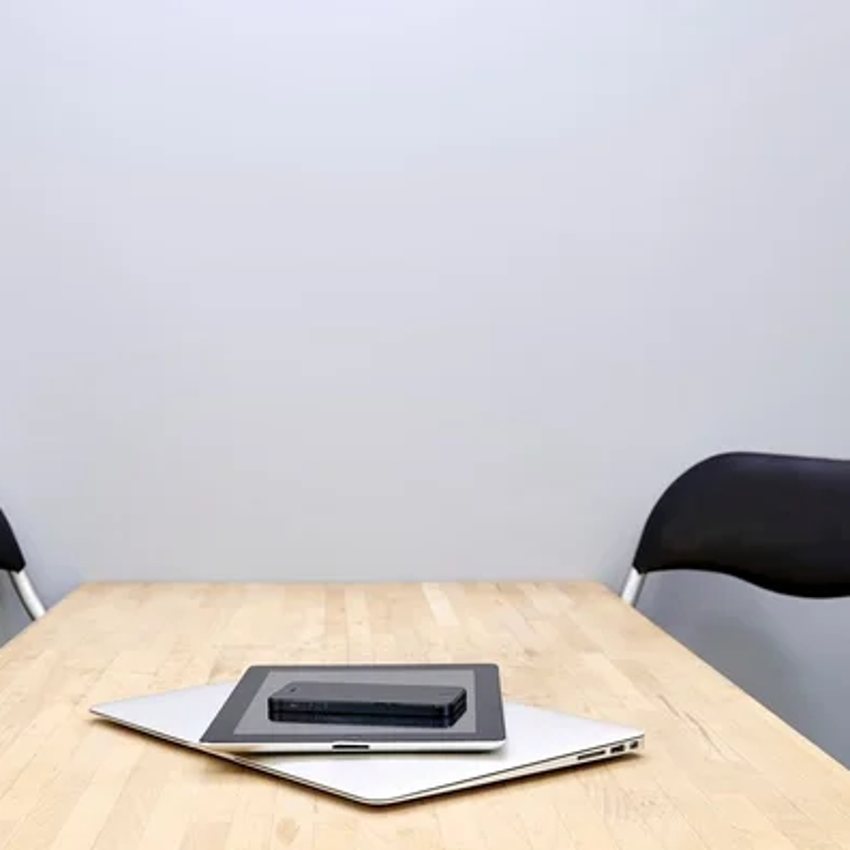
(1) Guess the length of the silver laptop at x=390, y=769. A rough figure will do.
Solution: about 35 centimetres
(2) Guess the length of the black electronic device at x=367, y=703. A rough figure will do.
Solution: about 13 centimetres
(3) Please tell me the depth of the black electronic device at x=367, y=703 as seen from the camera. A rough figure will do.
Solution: about 115 centimetres
